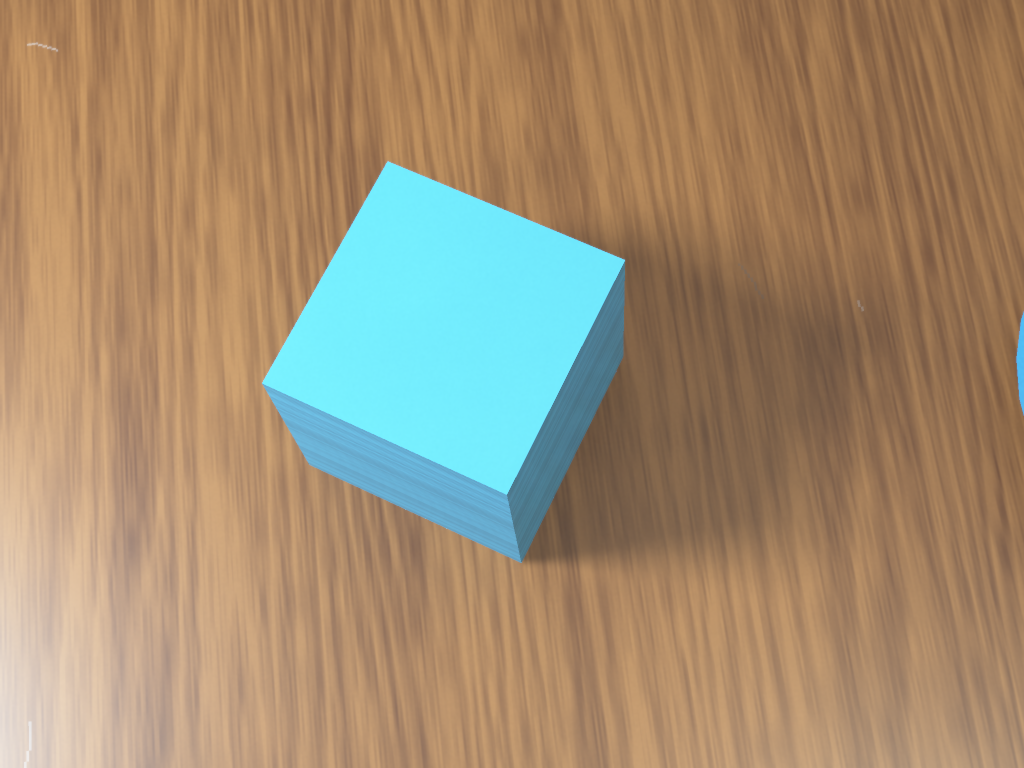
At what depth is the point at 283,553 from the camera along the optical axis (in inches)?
13.32

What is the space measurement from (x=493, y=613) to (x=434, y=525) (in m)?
0.02

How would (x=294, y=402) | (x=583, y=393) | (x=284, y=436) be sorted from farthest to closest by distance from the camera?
(x=284, y=436), (x=583, y=393), (x=294, y=402)

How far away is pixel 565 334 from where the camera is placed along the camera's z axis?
0.30m

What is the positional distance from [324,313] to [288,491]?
0.06 m

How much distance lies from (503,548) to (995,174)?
5.42 inches

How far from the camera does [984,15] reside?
1.223 ft

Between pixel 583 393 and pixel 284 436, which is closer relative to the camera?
pixel 583 393

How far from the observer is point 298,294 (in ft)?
1.18

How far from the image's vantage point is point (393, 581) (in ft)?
1.10

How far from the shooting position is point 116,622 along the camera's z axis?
1.100 ft

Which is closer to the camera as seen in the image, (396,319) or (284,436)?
(396,319)

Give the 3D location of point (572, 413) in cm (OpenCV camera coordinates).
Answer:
(1.2, 0.6, 31.8)

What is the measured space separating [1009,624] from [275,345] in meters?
0.16

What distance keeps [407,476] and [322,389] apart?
27mm

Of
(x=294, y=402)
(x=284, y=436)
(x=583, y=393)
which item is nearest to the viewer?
(x=294, y=402)

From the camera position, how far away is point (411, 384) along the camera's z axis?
296 mm

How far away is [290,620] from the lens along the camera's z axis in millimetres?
333

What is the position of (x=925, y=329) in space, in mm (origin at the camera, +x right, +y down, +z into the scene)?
(88, -12, 347)

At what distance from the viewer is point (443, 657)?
329 millimetres

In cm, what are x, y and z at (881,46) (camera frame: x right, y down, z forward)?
(8.4, -7.7, 37.2)

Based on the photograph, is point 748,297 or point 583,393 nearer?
point 583,393

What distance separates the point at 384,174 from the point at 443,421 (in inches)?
2.03
